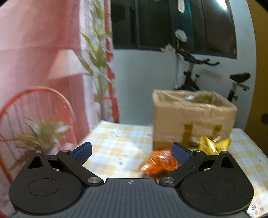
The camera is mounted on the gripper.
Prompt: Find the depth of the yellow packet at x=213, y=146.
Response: 30 cm

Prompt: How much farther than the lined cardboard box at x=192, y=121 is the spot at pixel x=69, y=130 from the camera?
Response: 17 cm

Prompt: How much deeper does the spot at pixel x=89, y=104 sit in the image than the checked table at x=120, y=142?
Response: 11 cm

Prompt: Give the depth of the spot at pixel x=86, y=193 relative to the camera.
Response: 5 cm

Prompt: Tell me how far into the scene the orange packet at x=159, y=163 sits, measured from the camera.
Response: 31 cm

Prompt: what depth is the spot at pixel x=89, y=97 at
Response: 66 cm

